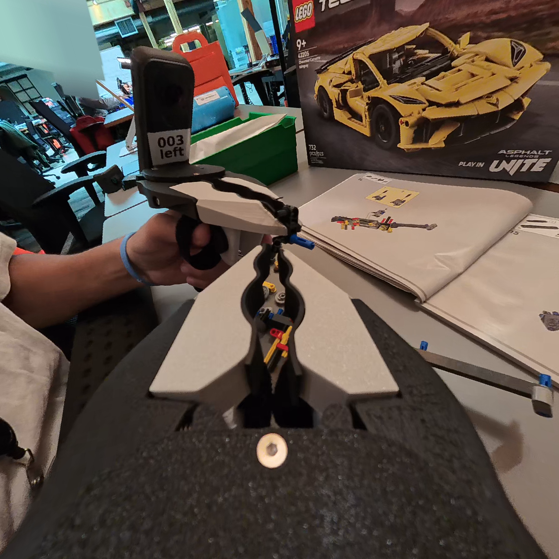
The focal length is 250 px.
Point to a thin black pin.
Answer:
[274,244]

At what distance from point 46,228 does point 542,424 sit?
1458 millimetres

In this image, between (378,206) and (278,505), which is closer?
(278,505)

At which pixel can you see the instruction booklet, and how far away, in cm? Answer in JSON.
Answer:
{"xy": [415, 237], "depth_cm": 30.4}

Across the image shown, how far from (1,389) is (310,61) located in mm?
567

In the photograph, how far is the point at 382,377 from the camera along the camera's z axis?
68 millimetres

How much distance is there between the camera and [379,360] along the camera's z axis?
7.2 centimetres

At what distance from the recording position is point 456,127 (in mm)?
349

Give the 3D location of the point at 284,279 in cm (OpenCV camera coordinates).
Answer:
(0.2, 0.0, 12.9)

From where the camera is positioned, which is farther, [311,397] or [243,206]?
[243,206]

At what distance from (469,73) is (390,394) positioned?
0.42m

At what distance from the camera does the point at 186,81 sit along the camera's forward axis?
7.83 inches

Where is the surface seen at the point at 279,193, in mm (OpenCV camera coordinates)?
(-1, -171, 497)

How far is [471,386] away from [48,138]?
668.9 centimetres

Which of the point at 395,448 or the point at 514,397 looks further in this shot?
the point at 514,397

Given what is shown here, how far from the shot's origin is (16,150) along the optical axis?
10.335ft

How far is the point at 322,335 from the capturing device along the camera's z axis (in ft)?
0.26

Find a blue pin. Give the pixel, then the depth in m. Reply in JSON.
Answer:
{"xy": [301, 240], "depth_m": 0.154}

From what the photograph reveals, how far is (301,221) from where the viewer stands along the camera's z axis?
39.8 centimetres

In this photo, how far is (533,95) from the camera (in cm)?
28.7
